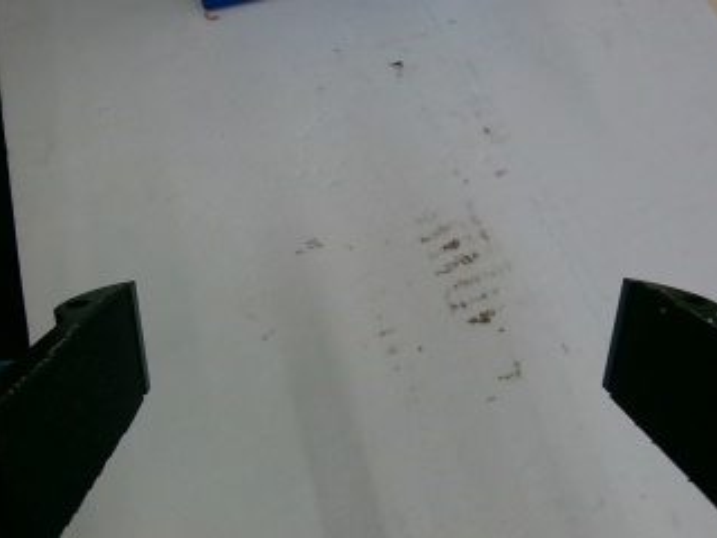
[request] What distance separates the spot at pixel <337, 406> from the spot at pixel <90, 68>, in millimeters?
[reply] roughly 271 mm
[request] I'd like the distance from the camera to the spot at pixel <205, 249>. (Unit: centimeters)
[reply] roughly 27.3 cm
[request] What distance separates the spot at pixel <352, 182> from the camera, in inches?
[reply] roughly 11.7 in
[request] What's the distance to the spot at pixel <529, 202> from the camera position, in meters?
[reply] roughly 0.305 m
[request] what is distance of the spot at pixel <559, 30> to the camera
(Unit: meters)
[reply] roughly 0.357 m
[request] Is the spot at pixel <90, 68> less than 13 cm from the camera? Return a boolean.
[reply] false
